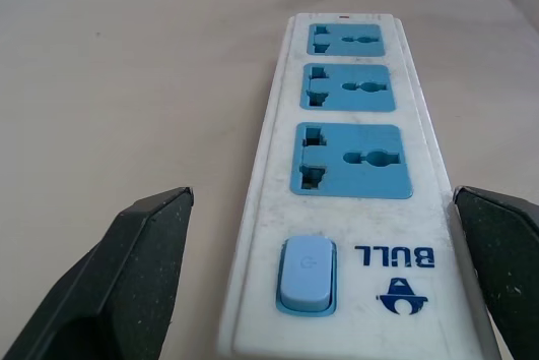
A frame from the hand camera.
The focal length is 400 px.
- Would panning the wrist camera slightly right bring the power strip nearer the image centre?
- Yes
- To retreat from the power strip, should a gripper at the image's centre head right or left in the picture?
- Left
